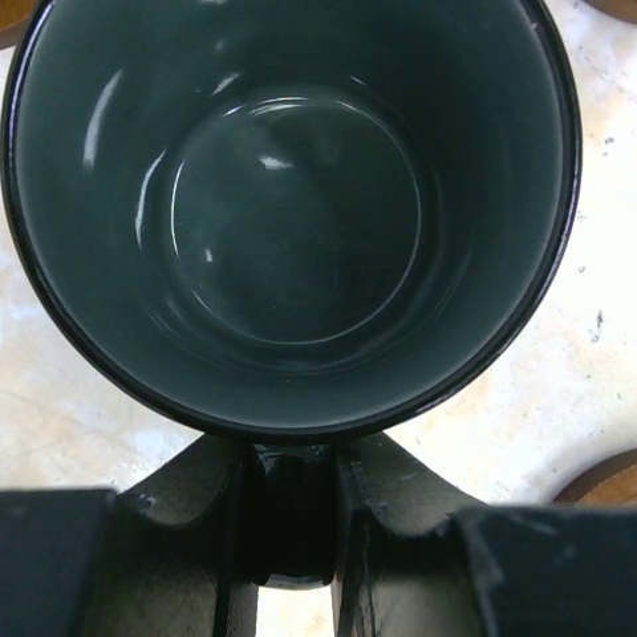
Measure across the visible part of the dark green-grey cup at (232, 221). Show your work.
True size ~ 8.9 cm
Edge pixels: (9, 221), (571, 221)
Apparent size = 571 - 9 = 562 px
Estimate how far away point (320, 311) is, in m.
0.135
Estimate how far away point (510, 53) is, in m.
0.096
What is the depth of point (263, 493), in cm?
10.4
